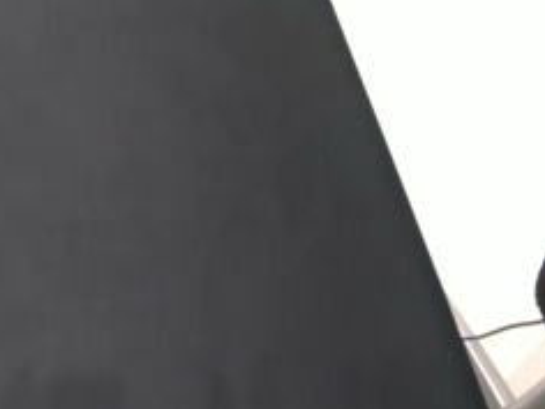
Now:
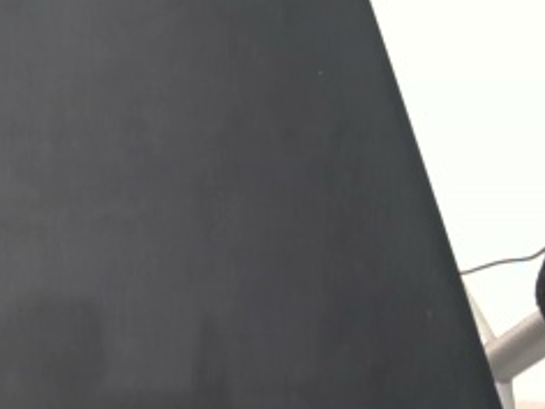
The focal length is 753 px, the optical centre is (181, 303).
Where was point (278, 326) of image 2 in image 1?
[288, 406]
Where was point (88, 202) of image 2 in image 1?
[101, 292]
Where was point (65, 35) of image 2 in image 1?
[76, 135]
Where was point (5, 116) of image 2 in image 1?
[21, 214]
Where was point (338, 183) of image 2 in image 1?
[341, 263]
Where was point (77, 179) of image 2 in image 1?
[90, 270]
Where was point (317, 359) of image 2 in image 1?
out of view
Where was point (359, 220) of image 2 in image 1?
[363, 298]
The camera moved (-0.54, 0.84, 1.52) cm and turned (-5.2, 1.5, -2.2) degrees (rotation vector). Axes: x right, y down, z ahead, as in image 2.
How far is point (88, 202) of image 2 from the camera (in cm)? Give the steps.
Same point in image 1: (101, 292)
Lens distortion: small
Without the rotation = (101, 292) rotated by (5.2, -1.5, 2.2) degrees = (82, 220)
Parallax in y = 220 - 202 = 18 px
Pixels from centre = 220 - 303 = -83 px
Depth = (focal length × move down - pixels from centre × move ahead) / parallax = (753 × 0.84 - (-83) × 1.52) / 18 = (632.52 - (-126.16)) / 18 = 758.68 / 18 = 42.1 cm
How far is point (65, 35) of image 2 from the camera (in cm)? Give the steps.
Same point in image 1: (76, 135)
Lens distortion: small
Without the rotation = (76, 135) rotated by (5.2, -1.5, 2.2) degrees = (61, 56)
Parallax in y = 56 - 35 = 21 px
Pixels from centre = 56 - 303 = -247 px
Depth = (focal length × move down - pixels from centre × move ahead) / parallax = (753 × 0.84 - (-247) × 1.52) / 21 = (632.52 - (-375.44)) / 21 = 1007.96 / 21 = 48.0 cm
